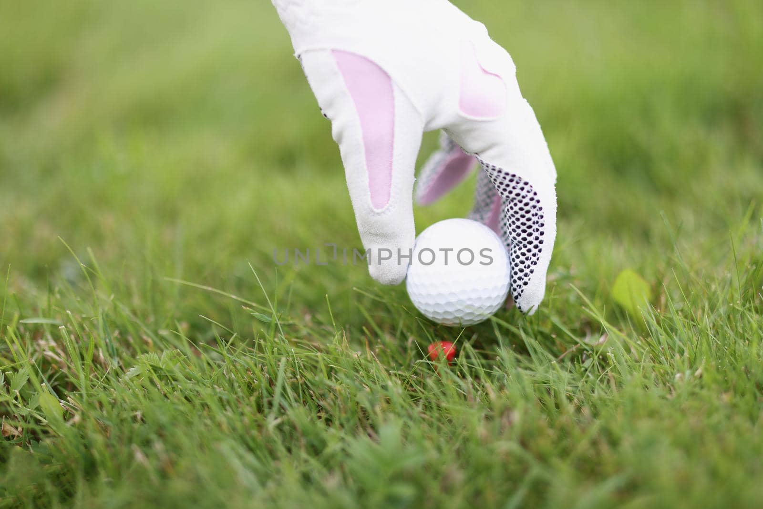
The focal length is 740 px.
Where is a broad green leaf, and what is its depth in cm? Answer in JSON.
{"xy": [631, 291], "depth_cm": 32.6}
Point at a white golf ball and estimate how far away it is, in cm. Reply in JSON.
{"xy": [458, 272], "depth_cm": 29.9}
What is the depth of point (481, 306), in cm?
30.1
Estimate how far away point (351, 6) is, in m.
0.267
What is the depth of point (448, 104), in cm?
27.5
